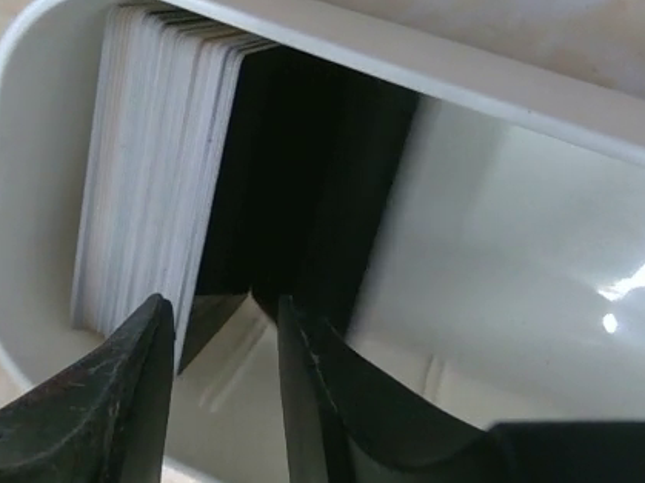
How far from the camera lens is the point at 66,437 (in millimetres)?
69

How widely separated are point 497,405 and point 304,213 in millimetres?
86

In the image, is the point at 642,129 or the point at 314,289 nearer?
the point at 642,129

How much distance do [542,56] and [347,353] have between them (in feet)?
0.363

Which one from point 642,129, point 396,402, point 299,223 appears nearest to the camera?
point 396,402

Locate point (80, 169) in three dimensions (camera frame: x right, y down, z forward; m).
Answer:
(-0.060, -0.018, 0.159)

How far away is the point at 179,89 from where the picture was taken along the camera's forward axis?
140 mm

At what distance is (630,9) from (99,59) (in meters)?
0.130

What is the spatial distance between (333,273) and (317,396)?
4.72 inches

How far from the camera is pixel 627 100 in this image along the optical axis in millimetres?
168

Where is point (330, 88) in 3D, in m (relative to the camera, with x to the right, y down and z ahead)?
(0.002, -0.042, 0.180)

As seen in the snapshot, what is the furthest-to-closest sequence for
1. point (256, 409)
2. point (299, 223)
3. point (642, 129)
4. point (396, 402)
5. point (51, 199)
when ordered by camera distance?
point (299, 223), point (256, 409), point (51, 199), point (642, 129), point (396, 402)

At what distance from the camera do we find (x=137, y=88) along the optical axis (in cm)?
14.2

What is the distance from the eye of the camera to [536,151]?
0.185 metres

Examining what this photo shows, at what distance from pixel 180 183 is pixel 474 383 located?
0.118 m

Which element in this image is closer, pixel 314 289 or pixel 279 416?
pixel 279 416

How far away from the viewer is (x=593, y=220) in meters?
0.189

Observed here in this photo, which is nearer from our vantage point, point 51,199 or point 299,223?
point 51,199

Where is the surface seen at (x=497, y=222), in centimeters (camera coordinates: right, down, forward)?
(4.9, -0.6, 19.5)

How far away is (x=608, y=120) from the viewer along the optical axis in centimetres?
12.7

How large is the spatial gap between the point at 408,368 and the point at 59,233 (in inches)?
4.58

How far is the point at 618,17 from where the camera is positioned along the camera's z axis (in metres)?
0.172

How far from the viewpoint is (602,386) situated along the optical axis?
0.676 feet
